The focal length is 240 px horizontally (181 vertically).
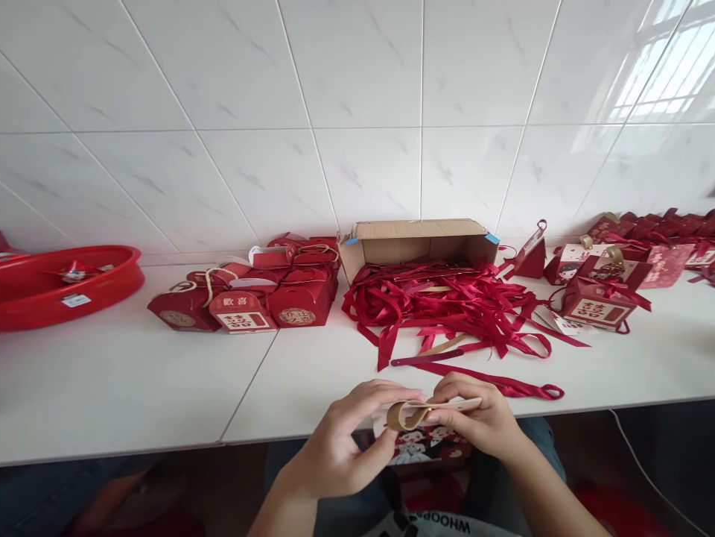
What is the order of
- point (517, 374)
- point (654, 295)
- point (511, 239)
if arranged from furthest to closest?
1. point (511, 239)
2. point (654, 295)
3. point (517, 374)

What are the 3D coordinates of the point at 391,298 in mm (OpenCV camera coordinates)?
(75, 83, 496)

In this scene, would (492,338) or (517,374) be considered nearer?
(517,374)

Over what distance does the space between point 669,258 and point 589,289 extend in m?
0.319

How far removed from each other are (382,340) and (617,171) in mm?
879

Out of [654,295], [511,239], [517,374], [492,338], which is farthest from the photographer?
[511,239]

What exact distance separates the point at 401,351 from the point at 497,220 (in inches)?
23.22

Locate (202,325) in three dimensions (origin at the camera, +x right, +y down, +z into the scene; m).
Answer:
(-0.309, 0.155, 0.570)

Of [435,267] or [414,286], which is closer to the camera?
[414,286]

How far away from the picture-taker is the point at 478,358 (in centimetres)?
38.3

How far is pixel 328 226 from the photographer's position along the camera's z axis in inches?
30.12

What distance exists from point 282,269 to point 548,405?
633 millimetres

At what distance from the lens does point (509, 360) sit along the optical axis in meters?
0.371

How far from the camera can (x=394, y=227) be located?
0.520 m

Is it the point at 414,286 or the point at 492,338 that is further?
the point at 414,286

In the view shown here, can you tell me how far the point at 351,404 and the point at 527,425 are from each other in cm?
54.2

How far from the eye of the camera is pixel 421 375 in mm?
388

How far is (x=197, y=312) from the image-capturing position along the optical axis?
0.541m

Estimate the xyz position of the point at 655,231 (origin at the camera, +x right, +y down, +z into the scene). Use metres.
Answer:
(0.865, -0.146, 0.518)

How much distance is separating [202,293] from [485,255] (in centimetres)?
62.5

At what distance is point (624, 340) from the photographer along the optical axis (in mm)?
361

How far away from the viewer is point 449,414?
0.719 ft

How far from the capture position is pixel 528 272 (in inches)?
22.77
